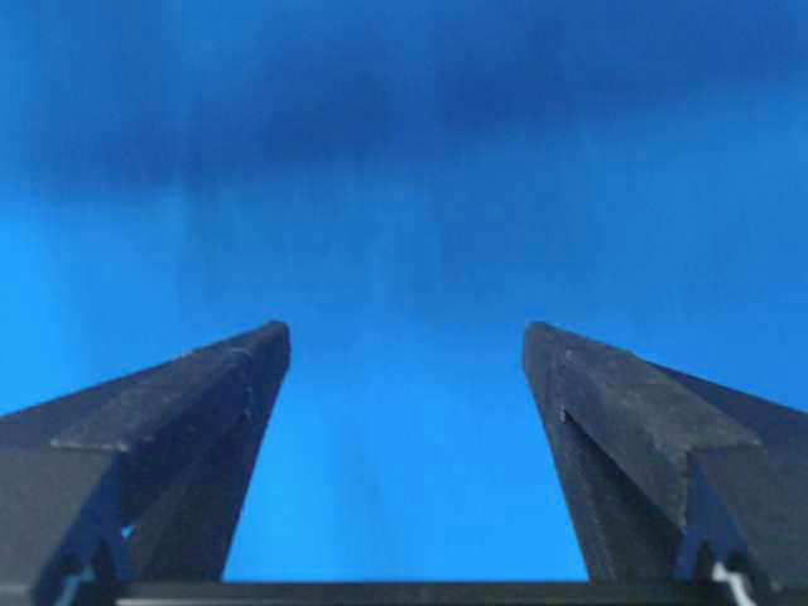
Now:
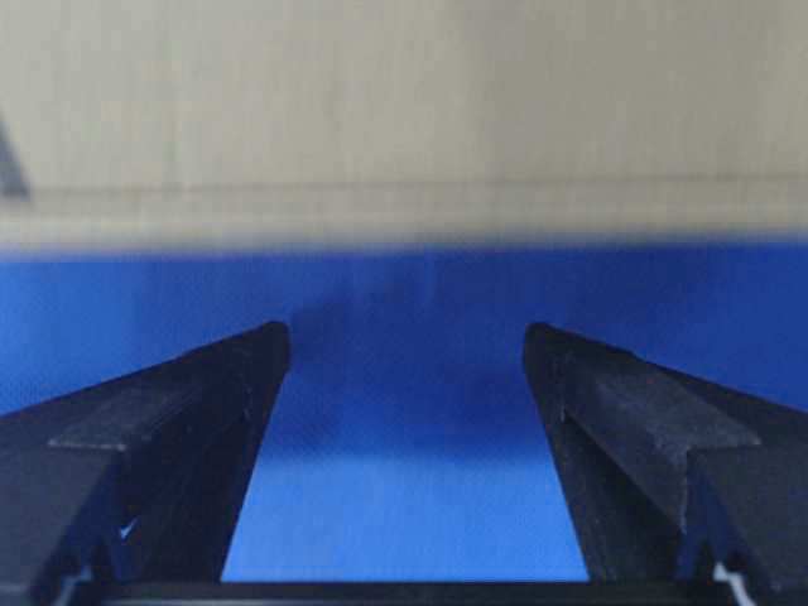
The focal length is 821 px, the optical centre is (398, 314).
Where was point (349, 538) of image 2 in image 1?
[342, 264]
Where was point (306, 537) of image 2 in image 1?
[302, 267]
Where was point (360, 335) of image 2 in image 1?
[328, 64]
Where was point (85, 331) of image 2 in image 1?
[82, 88]
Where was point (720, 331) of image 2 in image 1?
[664, 23]
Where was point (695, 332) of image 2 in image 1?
[640, 27]
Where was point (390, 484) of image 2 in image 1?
[374, 206]
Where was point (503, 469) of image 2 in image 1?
[477, 181]
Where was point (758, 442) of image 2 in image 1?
on the gripper
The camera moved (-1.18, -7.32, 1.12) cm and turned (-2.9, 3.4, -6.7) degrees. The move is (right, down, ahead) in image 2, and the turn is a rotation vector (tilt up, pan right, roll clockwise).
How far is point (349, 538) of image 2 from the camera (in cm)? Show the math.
Match in image 1: (342, 264)
Lens distortion: small
Corrected for the turn = (342, 264) rotated by (2.9, -3.4, 6.7) degrees = (301, 213)
Parallax in y = 213 - 538 = -325 px
Pixels from centre = 213 - 314 = -101 px
Depth = (focal length * move down - pixels from centre * move ahead) / parallax = (821 * (-7.32) - (-101) * 1.12) / (-325) = (-6009.72 - (-113.12)) / (-325) = -5896.6 / (-325) = 18.1 cm
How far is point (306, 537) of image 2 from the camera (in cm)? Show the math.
Match in image 1: (302, 267)
Lens distortion: small
Corrected for the turn = (302, 267) rotated by (2.9, -3.4, 6.7) degrees = (260, 211)
Parallax in y = 211 - 537 = -326 px
Pixels from centre = 211 - 314 = -103 px
Depth = (focal length * move down - pixels from centre * move ahead) / parallax = (821 * (-7.32) - (-103) * 1.12) / (-326) = (-6009.72 - (-115.36)) / (-326) = -5894.36 / (-326) = 18.1 cm
